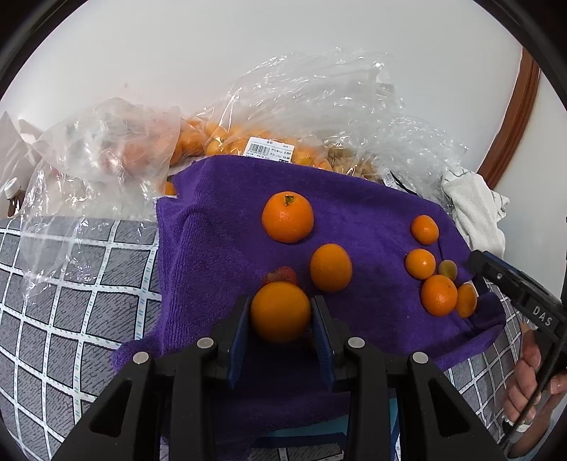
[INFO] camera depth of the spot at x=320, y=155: 11in.
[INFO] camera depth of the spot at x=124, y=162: 6in.
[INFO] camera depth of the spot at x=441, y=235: 10in.
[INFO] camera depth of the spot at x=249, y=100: 9in.
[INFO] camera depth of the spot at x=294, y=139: 10in.
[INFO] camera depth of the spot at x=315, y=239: 8in.
